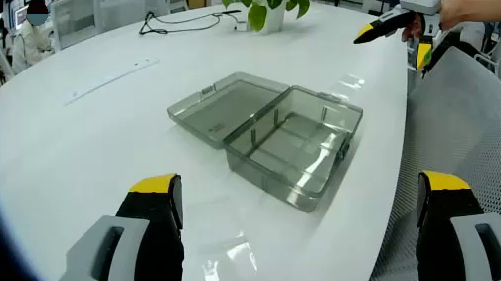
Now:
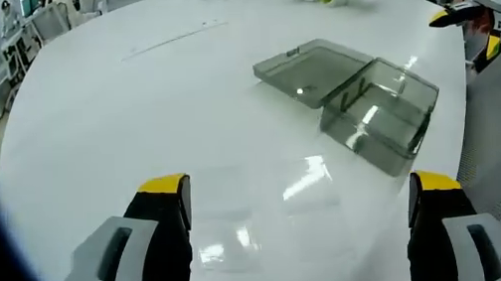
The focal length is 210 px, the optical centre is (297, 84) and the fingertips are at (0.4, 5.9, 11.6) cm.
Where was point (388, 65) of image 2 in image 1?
[305, 92]
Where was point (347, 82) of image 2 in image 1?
[253, 119]
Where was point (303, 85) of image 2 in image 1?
[212, 125]
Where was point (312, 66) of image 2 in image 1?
[228, 102]
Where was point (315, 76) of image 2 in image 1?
[227, 114]
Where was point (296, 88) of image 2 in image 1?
[203, 130]
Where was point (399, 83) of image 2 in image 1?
[319, 110]
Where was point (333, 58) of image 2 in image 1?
[251, 91]
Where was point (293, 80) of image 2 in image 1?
[203, 121]
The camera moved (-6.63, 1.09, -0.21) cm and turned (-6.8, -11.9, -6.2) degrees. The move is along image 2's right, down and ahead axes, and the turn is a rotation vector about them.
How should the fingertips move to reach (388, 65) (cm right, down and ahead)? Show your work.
Same point in image 1: (305, 92)
Lens distortion: too large to triangulate
Estimated depth: about 31.0 cm
Right of the camera: about 14.3 cm
Down from the camera: about -3.1 cm
Offset = (right, down, depth) - fingertips = (14.3, -3.1, 31.0) - (0.4, 5.9, 11.6) = (13.9, -9.0, 19.4) cm
Between the fingers? no
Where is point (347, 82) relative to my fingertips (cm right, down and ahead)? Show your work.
Same point in image 1: (253, 119)
Lens distortion: small
Corrected for the turn = (253, 119) rotated by (6.8, 11.9, 6.2) degrees = (295, 91)
Parallax in x = 295 - 347 = -52 px
Pixels from centre = 295 - 297 = -2 px
Depth = (focal length * move right - pixels from centre * move ahead) / parallax = (210 * (-6.63) - (-2) * (-0.21)) / (-52) = (-1392.3 - 0.42) / (-52) = -1392.72 / (-52) = 26.8 cm
Right of the camera = (x - centre x) * depth / focal length = (347 - 297) * 26.8 / 210 = 6.4 cm
Down from the camera = (y - centre y) * depth / focal length = (82 - 84) * 26.8 / 210 = -0.3 cm
Offset = (right, down, depth) - fingertips = (6.4, -0.3, 26.8) - (0.4, 5.9, 11.6) = (6.0, -6.2, 15.2) cm
Between the fingers? no
